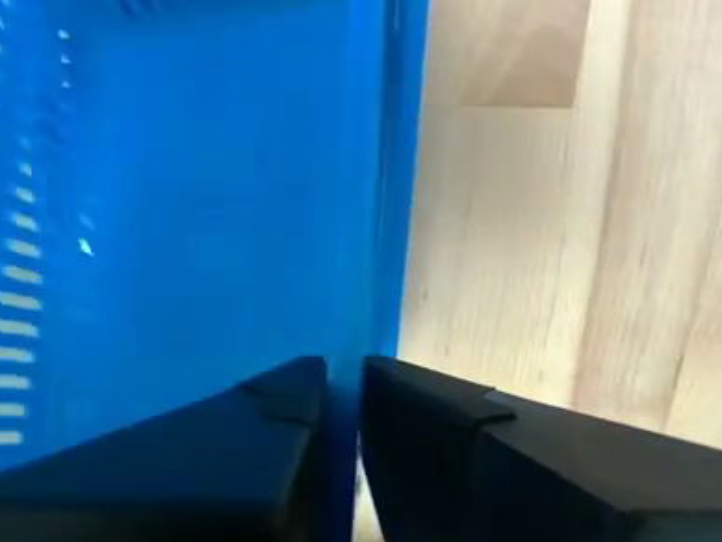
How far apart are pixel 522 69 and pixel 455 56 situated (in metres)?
0.02

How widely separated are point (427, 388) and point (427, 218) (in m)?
0.14

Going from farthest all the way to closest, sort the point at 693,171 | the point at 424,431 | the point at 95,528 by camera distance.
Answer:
the point at 693,171 > the point at 424,431 > the point at 95,528

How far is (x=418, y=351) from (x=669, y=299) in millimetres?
83

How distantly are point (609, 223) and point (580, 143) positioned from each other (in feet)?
0.09

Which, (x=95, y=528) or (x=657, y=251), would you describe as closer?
(x=95, y=528)

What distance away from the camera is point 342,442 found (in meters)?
0.09

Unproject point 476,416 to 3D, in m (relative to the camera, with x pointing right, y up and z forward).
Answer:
(0.012, -0.016, 0.067)

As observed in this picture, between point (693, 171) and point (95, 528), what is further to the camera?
point (693, 171)

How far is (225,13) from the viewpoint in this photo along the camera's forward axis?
208mm

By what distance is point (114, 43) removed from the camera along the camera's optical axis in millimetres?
211

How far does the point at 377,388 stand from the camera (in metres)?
0.09

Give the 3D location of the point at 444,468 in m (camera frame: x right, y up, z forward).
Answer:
(0.009, -0.022, 0.068)

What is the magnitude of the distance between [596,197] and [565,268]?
2.5 centimetres

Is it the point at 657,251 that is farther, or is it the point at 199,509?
the point at 657,251

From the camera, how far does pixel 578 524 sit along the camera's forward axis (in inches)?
1.64

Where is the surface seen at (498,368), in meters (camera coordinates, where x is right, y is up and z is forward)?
(0.048, -0.035, 0.222)

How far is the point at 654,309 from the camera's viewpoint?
8.02 inches

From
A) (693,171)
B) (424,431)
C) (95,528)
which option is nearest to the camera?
(95,528)

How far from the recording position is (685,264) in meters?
0.20

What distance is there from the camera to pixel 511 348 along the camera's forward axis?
0.22 meters

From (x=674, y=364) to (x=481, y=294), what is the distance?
2.52 inches

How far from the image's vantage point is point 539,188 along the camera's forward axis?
20.3 cm
